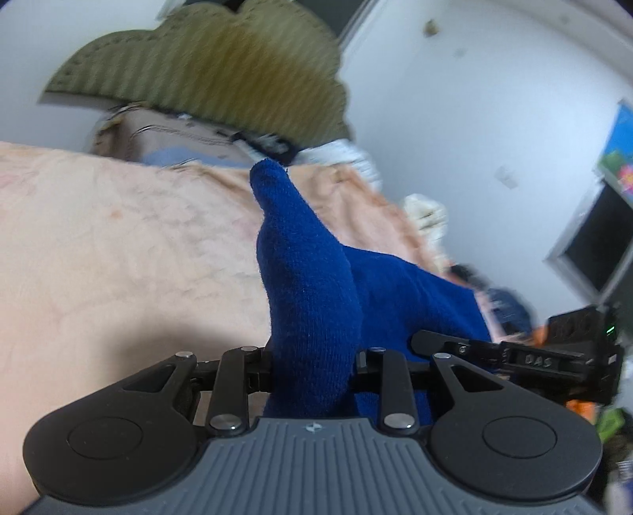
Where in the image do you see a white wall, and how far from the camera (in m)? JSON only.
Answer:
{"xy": [475, 99], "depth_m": 1.770}

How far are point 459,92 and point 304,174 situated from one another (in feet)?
6.15

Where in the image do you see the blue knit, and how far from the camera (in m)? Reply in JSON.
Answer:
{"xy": [313, 301], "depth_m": 0.100}

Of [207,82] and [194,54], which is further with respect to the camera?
[207,82]

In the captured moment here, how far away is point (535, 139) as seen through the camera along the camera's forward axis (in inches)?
61.25

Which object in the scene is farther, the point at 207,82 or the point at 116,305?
the point at 207,82

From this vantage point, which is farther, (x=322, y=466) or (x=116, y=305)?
(x=116, y=305)

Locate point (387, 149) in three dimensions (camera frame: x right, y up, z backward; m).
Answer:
(0.582, 0.926, -2.217)

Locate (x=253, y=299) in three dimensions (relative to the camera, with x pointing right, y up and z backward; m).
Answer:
(-0.081, -0.047, -0.385)

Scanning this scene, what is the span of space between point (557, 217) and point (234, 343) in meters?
2.20

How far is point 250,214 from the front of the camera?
59.7 centimetres

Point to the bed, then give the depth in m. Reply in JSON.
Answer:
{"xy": [119, 246], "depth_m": 0.314}

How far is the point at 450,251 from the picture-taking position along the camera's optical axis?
2009mm

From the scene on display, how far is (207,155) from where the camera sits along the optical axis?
2.977 feet

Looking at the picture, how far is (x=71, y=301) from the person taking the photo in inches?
8.48

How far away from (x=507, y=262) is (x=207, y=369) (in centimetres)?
218.2

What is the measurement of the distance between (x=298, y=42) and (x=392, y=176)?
4.169 ft

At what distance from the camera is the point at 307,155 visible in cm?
89.8

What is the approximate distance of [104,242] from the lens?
0.993 feet

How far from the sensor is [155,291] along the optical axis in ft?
0.98
